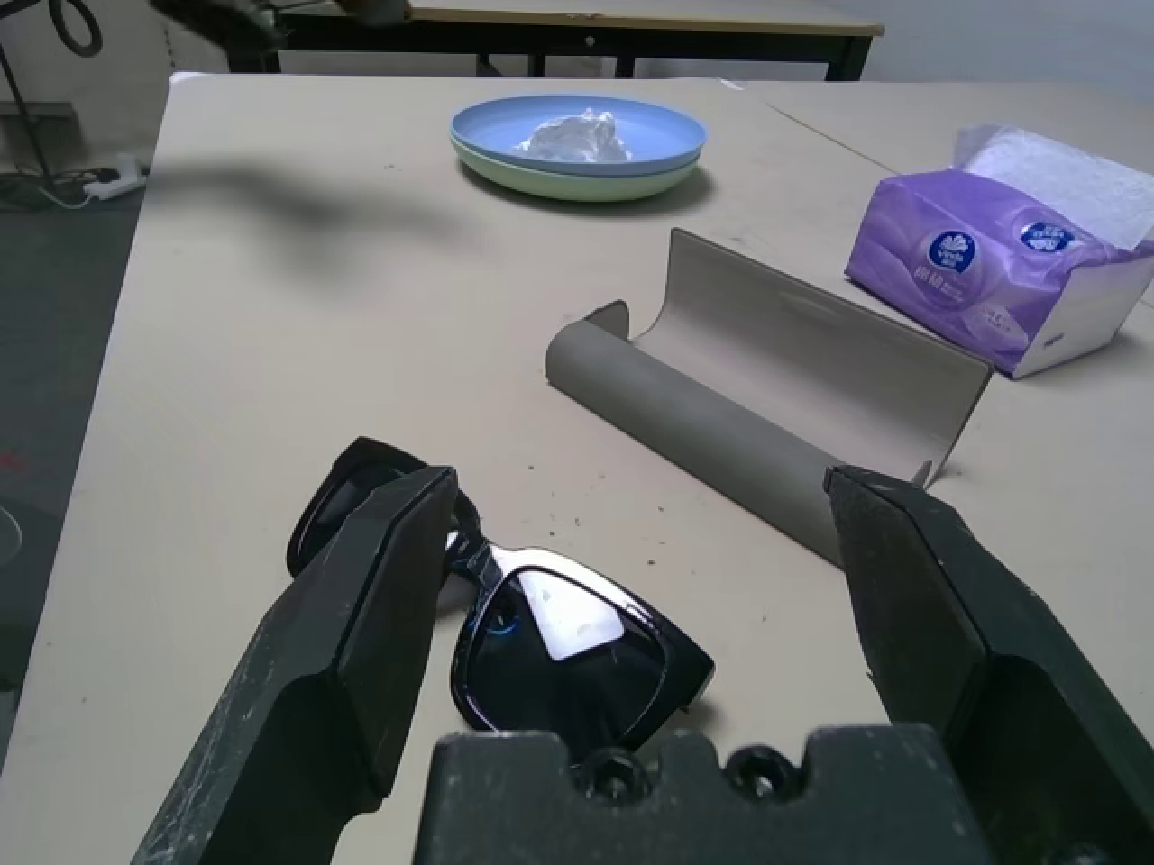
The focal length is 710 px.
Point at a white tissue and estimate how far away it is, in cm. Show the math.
Pixel: (1104, 197)
Edge pixels: (1047, 205), (1069, 146)
Size in pixels = √((1069 − 1047)² + (205 − 146)²) = 63 px
Real size ≈ 3.2 cm
Distance from the camera = focal length × real size / size in pixels = 710 × 3.2 / 63 = 36.1 cm
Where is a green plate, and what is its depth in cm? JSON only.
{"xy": [567, 188], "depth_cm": 45.9}
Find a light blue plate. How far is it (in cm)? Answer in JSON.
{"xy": [662, 139], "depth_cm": 55.9}
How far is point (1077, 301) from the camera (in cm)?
33.7
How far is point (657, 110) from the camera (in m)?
0.575
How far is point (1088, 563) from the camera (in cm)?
25.4
